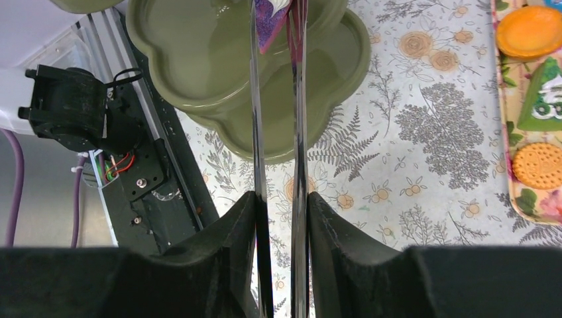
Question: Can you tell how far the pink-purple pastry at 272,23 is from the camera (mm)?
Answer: That's 168 millimeters.

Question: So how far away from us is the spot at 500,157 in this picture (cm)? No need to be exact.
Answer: The depth is 31 centimeters.

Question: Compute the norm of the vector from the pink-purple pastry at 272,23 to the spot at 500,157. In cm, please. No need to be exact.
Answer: Looks like 29 centimeters.

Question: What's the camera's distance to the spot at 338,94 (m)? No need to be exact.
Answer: 0.37 meters.

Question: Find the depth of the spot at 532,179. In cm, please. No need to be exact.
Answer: 29 centimeters from the camera.

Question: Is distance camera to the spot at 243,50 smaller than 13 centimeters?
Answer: no

